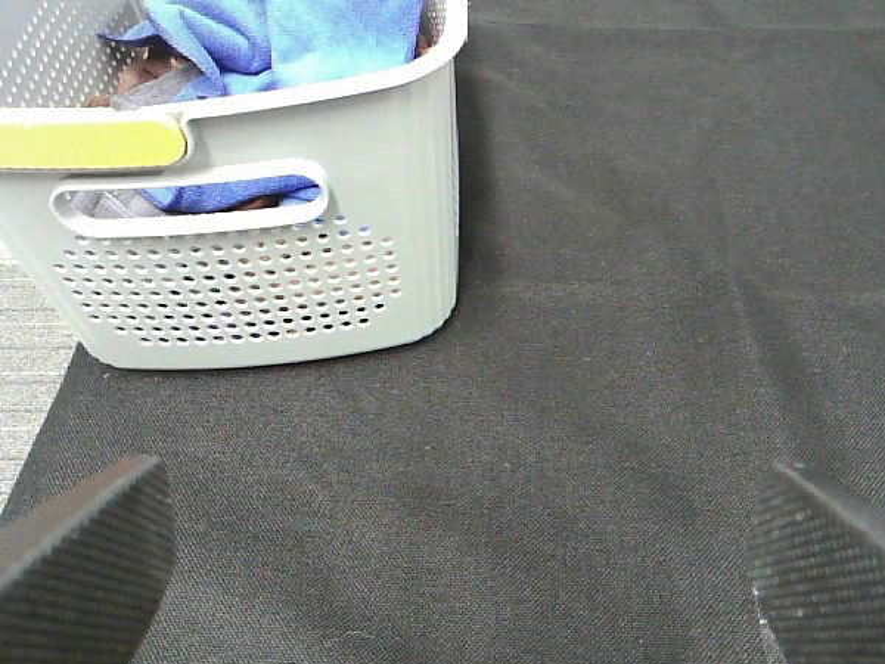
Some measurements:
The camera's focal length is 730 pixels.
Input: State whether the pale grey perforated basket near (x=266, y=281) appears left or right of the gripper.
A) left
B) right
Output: A)
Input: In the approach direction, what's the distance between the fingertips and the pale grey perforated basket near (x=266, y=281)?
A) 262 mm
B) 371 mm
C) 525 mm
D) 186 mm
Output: A)
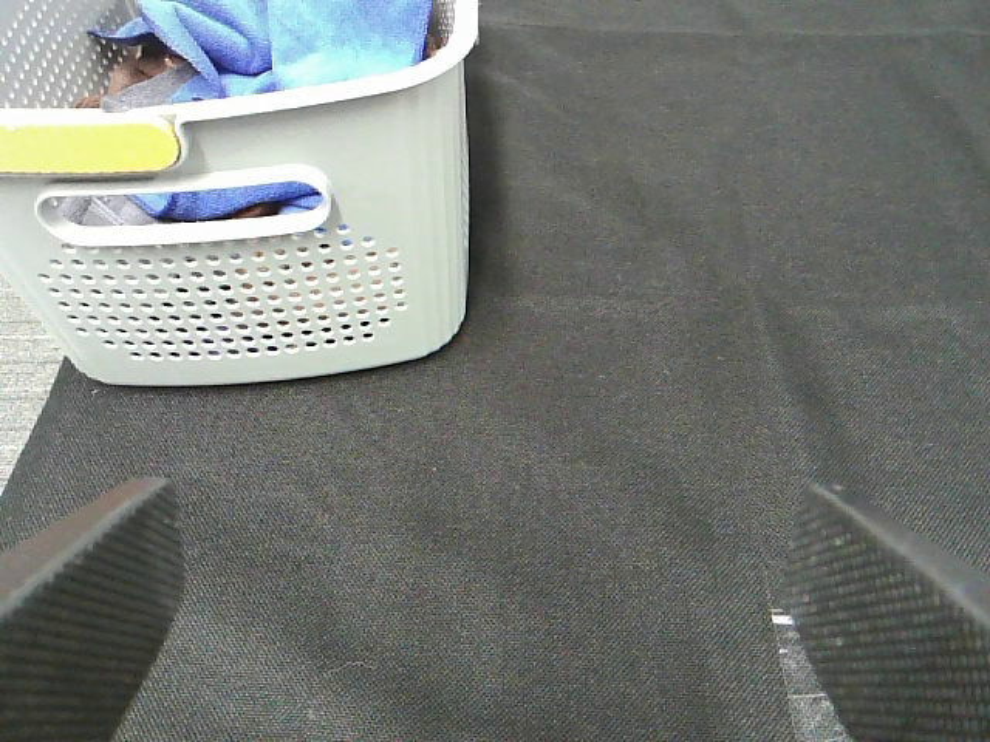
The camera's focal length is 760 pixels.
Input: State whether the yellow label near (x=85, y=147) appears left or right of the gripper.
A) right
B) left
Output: B)
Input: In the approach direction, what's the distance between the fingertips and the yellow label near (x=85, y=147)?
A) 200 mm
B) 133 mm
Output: A)
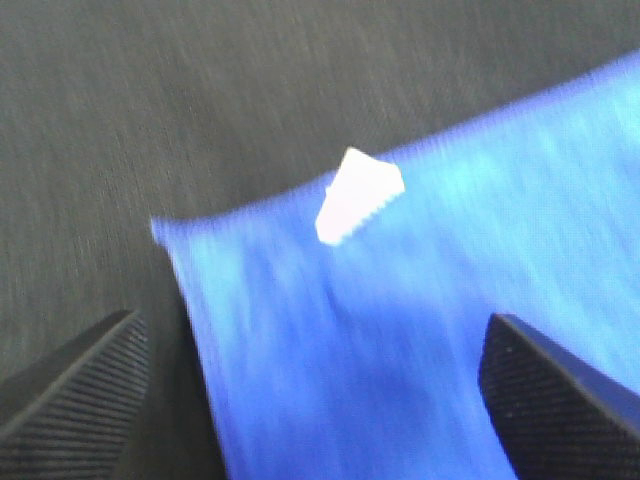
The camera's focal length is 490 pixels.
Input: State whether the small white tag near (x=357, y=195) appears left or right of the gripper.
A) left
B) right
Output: B)
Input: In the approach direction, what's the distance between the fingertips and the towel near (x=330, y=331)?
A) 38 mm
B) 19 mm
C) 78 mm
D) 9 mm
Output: A)
